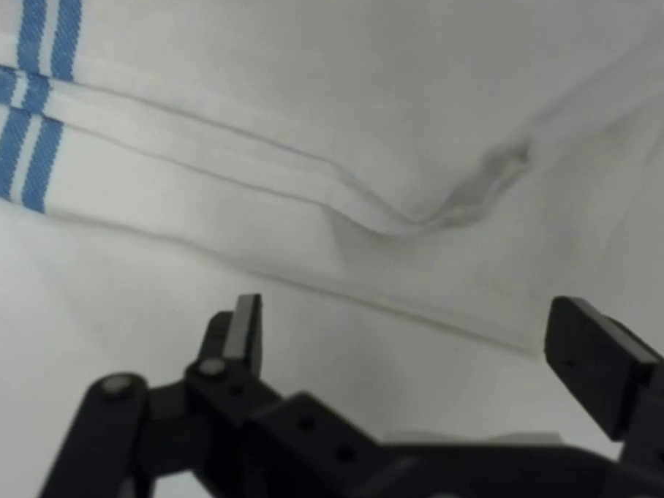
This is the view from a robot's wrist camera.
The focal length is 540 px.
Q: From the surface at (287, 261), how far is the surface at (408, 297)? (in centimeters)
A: 5.9 cm
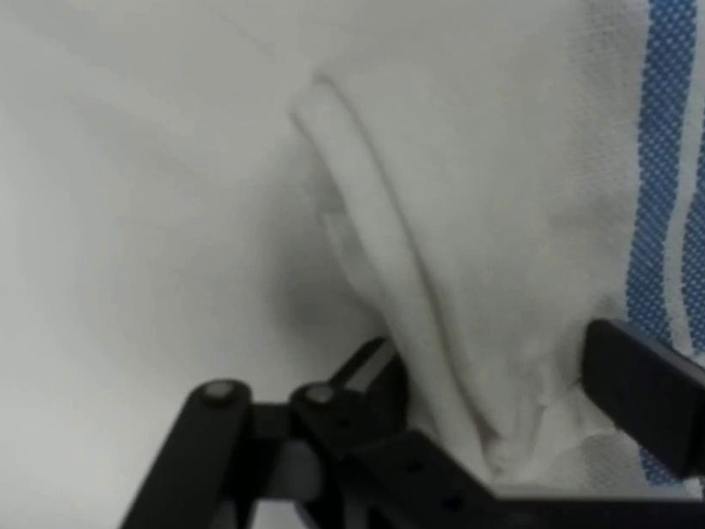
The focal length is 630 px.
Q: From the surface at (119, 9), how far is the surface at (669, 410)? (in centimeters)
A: 14.3 cm
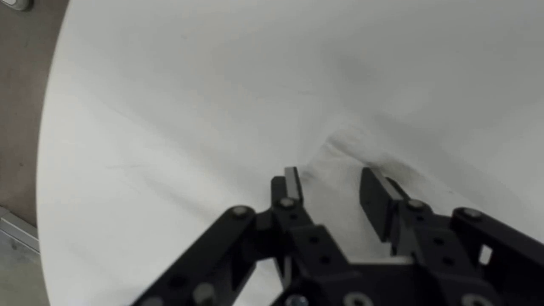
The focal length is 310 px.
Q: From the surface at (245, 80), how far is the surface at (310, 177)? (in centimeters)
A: 6.7 cm
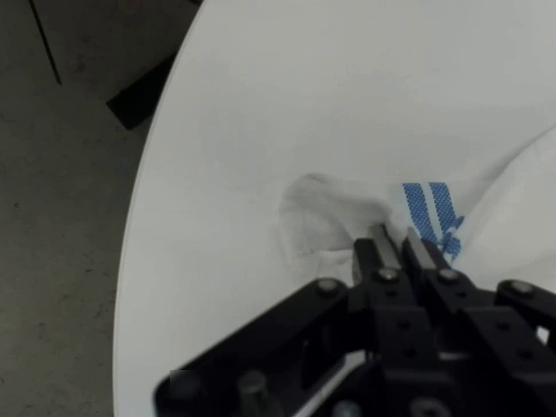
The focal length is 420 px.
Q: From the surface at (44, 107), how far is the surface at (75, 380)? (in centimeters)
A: 61.5 cm
